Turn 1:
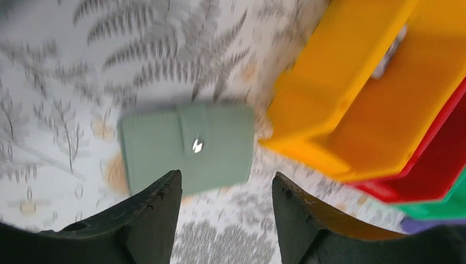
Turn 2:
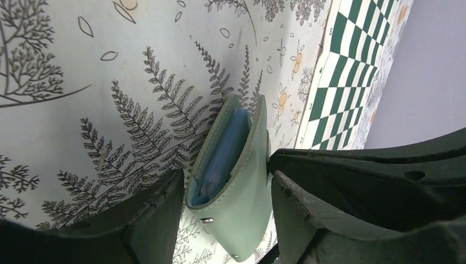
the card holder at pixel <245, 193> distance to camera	15.7 cm
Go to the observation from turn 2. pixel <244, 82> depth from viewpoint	17.7 cm
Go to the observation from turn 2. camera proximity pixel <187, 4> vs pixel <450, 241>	Pixel <450, 241>
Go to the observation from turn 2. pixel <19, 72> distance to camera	7.9 cm
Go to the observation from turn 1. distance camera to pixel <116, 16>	17.3 cm
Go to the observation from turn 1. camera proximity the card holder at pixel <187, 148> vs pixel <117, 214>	Pixel <117, 214>
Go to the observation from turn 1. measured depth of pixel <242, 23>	21.2 cm
